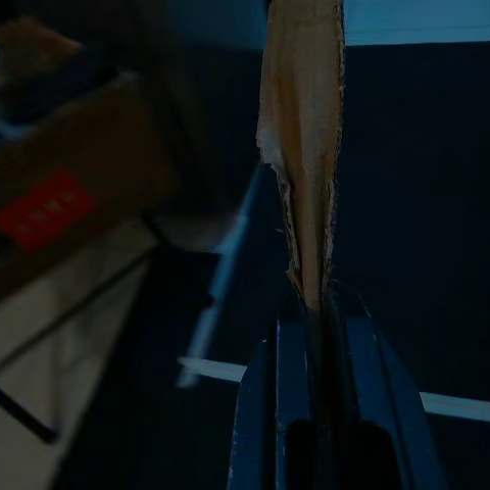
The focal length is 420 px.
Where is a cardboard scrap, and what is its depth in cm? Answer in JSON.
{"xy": [299, 125], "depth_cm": 9.5}
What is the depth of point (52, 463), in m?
0.777
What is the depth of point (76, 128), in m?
0.462
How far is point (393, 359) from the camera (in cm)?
7.6
